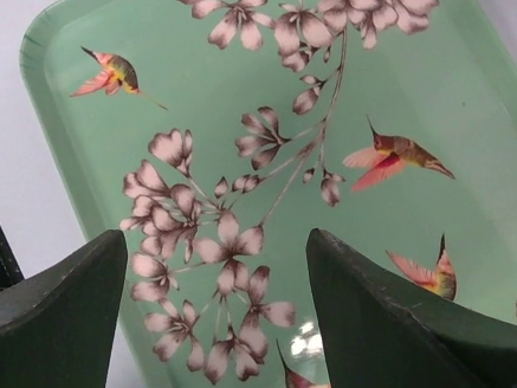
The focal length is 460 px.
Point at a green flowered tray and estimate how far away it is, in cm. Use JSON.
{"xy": [338, 92], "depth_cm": 32.3}
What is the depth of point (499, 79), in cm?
31.0
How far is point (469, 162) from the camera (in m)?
0.31
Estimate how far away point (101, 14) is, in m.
0.35
